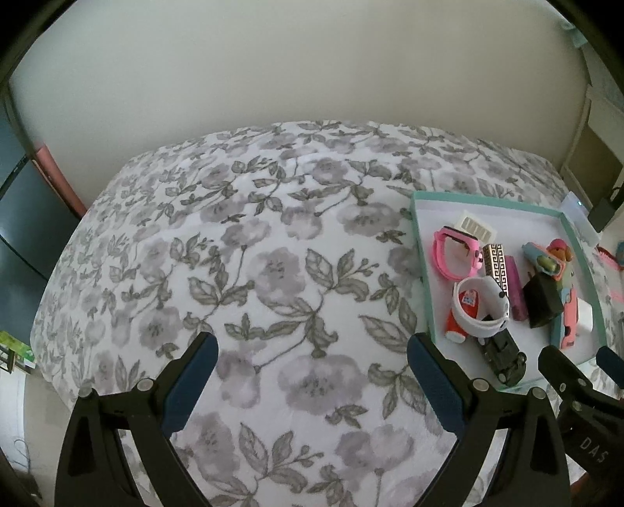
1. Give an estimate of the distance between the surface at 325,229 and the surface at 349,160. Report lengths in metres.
0.147
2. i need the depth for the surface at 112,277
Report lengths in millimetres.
303
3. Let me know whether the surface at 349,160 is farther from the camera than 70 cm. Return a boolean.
false
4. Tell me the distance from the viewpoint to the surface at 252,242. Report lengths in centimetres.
29.1
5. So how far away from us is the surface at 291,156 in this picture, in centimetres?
38.2
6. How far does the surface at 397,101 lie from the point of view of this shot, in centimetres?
39.6
